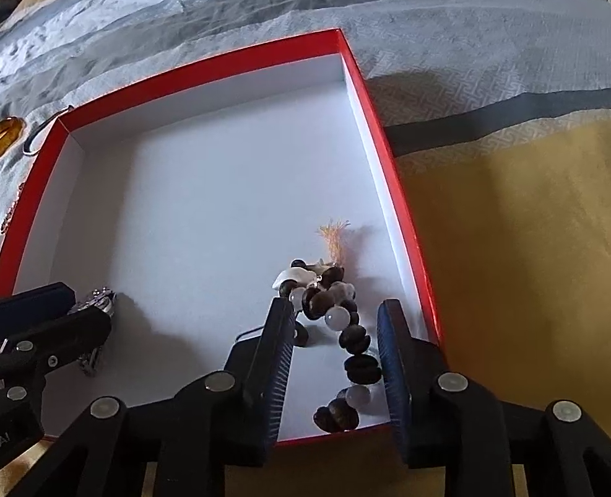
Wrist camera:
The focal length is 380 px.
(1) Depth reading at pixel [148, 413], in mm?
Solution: 73
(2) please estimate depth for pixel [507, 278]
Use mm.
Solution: 136
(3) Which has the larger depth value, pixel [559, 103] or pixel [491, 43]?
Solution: pixel [491, 43]
